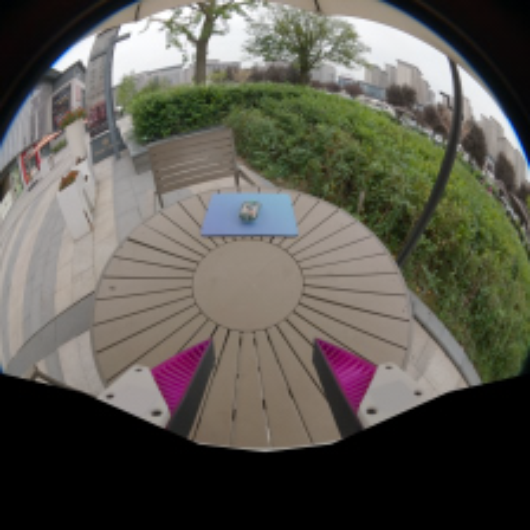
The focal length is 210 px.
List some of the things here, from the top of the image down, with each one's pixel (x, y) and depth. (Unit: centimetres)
- brown slatted chair: [192, 157]; 97.7 cm
- small glass jar: [249, 209]; 57.3 cm
- blue rectangular board: [278, 218]; 59.7 cm

